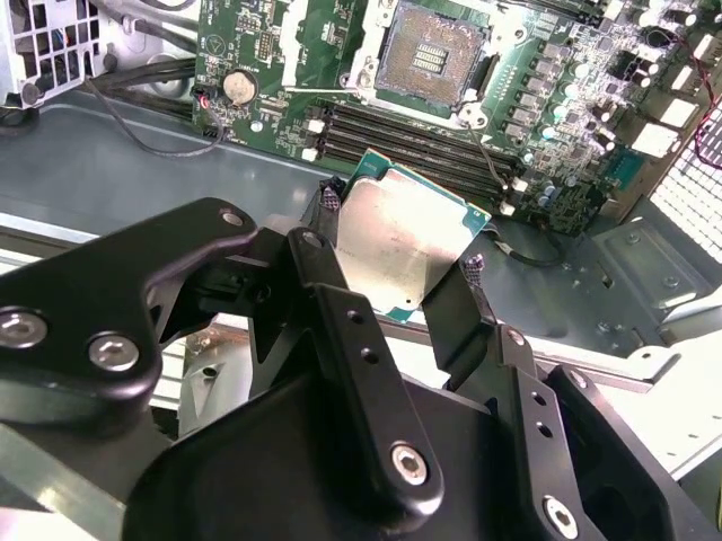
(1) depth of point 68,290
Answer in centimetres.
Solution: 6.9 cm
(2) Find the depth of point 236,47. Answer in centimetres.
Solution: 28.0 cm
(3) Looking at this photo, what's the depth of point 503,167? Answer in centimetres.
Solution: 31.8 cm
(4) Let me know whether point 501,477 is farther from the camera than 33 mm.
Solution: yes
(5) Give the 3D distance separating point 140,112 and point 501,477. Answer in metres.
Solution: 0.328 m
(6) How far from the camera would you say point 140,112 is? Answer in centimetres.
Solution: 31.1 cm
